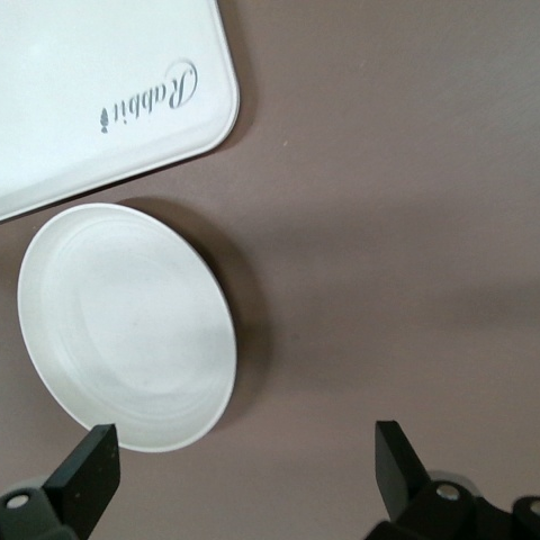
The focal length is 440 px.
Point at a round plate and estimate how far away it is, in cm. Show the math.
Pixel: (127, 325)
Endpoints: (69, 210), (186, 445)
Span in pixels = sqrt((186 - 69)^2 + (445 - 210)^2) = 263 px
True span: about 19.8 cm
Distance from the camera = focal length * true span / span in pixels = 440 * 19.8 / 263 = 33.1 cm
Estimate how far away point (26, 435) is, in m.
0.442
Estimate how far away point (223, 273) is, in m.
0.320
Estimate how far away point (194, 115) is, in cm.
29.5
